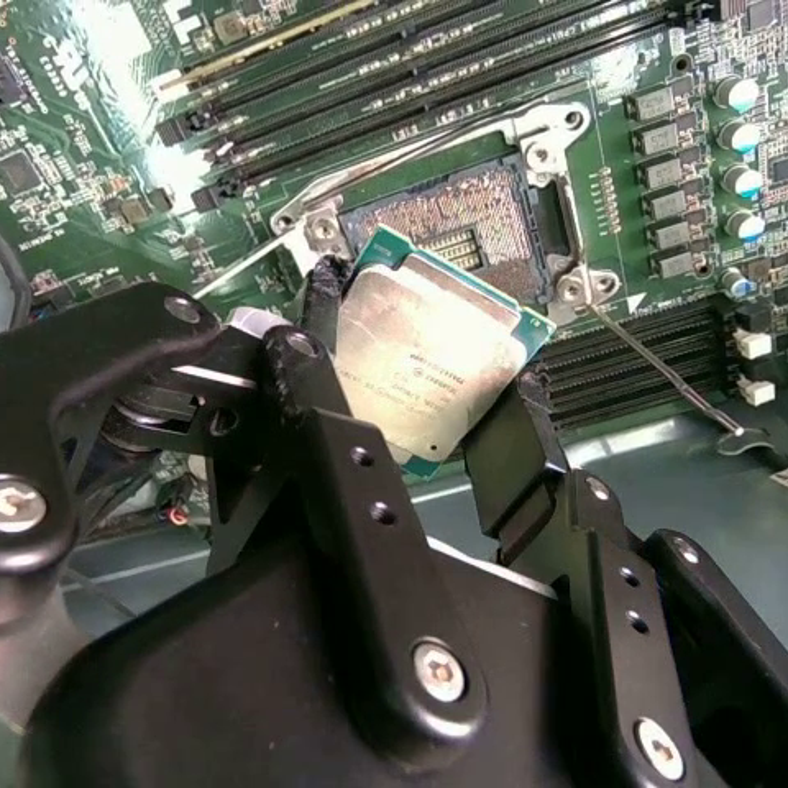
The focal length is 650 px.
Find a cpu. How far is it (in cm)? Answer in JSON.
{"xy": [432, 352], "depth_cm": 14.5}
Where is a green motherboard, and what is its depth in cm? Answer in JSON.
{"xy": [97, 99], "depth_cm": 19.2}
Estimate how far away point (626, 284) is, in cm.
21.9
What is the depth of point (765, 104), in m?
0.188
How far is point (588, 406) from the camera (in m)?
0.245
